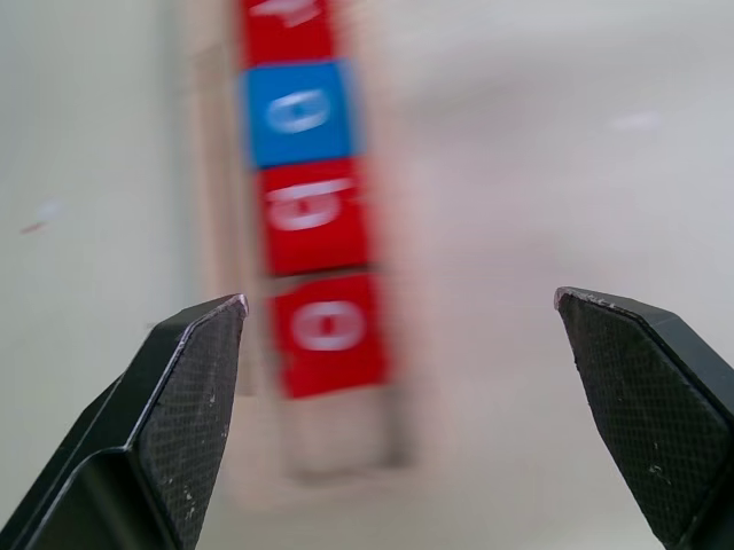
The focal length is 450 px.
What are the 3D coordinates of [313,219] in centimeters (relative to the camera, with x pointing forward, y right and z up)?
(12.7, -1.3, 1.5)

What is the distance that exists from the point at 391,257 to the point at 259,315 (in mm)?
41

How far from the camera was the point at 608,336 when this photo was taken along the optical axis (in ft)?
0.27

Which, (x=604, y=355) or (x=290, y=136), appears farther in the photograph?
(x=290, y=136)

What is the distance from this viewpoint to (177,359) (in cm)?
6.8

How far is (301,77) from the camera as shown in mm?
133

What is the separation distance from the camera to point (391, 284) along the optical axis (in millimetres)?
129

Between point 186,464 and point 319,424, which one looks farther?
point 319,424

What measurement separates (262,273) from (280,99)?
5.1cm

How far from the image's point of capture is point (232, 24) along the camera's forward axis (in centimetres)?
13.9

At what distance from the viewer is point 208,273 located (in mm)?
131

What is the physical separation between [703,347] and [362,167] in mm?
90

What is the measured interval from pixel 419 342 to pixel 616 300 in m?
0.05

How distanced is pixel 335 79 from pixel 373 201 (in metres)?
0.04

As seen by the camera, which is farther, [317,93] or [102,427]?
[317,93]

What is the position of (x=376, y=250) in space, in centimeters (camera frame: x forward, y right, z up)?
(12.7, 0.5, 0.7)

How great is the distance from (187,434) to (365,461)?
67 millimetres

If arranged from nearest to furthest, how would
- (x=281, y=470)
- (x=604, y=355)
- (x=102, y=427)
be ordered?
1. (x=102, y=427)
2. (x=604, y=355)
3. (x=281, y=470)

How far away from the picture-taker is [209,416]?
0.255 feet

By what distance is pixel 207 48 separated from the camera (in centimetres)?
13.8

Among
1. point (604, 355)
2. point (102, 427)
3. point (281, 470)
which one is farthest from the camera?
point (281, 470)

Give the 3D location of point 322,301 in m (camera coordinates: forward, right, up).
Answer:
(0.124, -0.010, -0.007)

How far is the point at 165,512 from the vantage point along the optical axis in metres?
0.06
